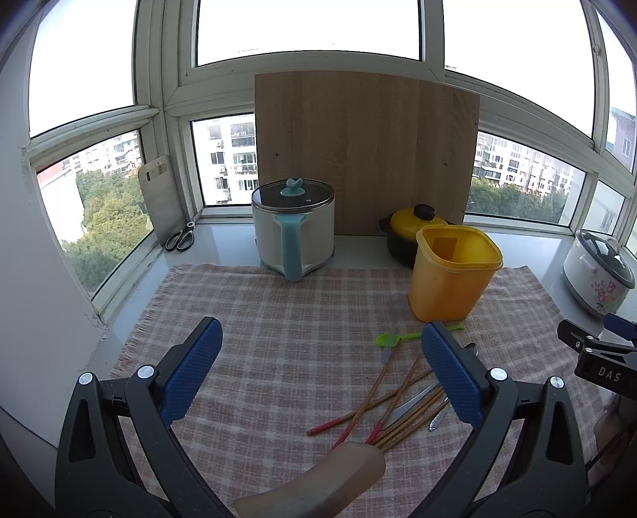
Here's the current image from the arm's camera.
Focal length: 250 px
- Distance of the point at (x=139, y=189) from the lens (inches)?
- Looks like 20.7 inches.
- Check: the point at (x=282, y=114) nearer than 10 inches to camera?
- No.
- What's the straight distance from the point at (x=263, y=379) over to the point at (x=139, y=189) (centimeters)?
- It's about 58.7 centimeters.
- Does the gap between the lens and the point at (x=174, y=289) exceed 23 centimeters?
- Yes.
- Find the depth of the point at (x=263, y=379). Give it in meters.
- 0.314 meters or so.
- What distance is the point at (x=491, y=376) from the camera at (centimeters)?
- It's about 6.2 centimeters away.
